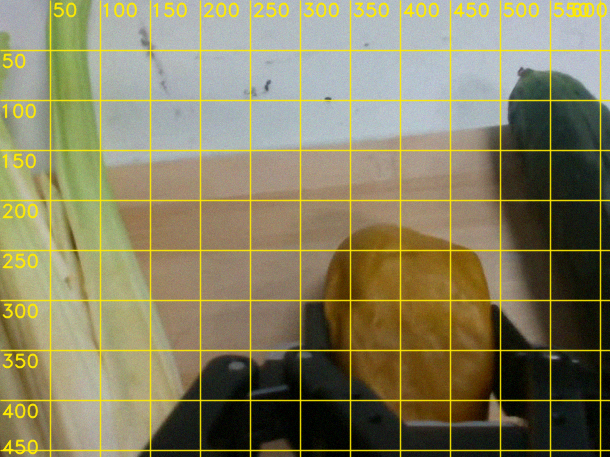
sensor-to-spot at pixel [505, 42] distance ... 26.9 cm
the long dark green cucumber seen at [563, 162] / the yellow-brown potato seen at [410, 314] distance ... 8.9 cm
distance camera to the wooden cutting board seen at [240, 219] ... 21.9 cm
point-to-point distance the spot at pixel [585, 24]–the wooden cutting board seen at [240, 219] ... 18.7 cm
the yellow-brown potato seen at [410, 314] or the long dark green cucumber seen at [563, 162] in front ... The yellow-brown potato
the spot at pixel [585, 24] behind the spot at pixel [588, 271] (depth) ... 8.3 cm
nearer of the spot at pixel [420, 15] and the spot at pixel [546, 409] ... The spot at pixel [546, 409]
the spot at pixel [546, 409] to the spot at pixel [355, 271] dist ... 6.6 cm
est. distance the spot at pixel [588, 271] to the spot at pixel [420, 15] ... 14.9 cm
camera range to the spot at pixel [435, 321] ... 14.9 cm
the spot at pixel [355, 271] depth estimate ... 16.1 cm
